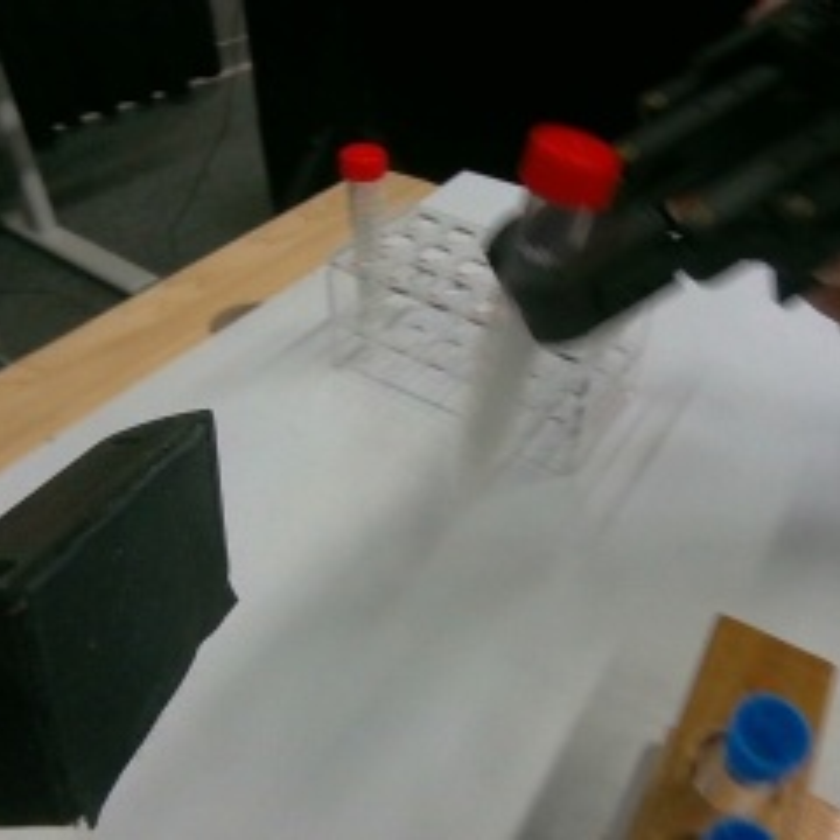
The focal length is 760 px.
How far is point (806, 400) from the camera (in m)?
0.439
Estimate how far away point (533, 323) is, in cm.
19.1
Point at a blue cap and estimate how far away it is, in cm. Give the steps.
Pixel: (764, 733)
Edge pixels: (768, 694), (768, 782)
Size in pixels = 782 - 694 = 88 px
Physical size ≈ 1.8 cm
Distance from the camera = focal length * physical size / size in pixels = 760 * 1.8 / 88 = 15.5 cm
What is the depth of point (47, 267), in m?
1.646
